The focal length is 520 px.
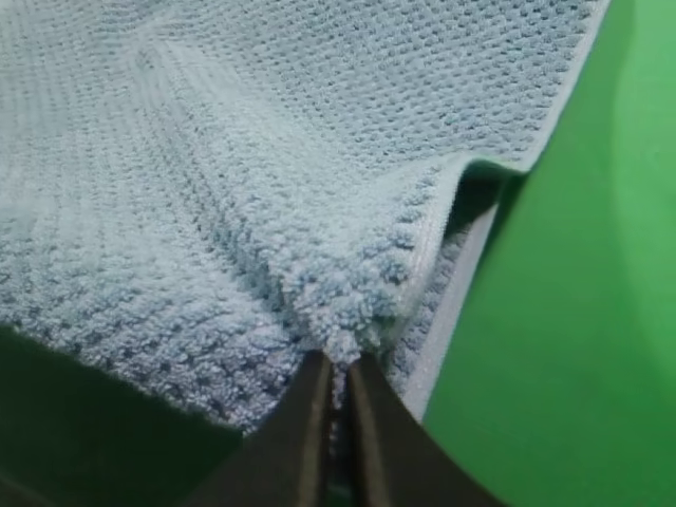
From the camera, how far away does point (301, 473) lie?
0.073 meters

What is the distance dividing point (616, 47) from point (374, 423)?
10.46 inches

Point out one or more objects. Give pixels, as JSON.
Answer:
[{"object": "towel", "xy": [264, 160]}]

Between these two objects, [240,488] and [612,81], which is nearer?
[240,488]

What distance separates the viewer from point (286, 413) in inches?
3.54

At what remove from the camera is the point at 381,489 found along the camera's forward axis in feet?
0.228

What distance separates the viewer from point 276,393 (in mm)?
126

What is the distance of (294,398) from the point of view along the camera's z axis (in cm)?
9.5

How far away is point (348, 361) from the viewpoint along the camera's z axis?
112 mm

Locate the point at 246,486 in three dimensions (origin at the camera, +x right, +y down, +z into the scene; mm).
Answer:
(-12, 33, 70)

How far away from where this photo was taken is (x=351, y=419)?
101mm

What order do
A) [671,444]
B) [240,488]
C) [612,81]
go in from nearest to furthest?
[240,488] → [671,444] → [612,81]

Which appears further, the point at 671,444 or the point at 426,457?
the point at 671,444

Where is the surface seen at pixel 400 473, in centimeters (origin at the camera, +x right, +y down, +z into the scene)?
(0.9, 3.2, 7.3)

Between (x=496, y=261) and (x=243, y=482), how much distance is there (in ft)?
0.692

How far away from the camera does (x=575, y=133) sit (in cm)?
26.6
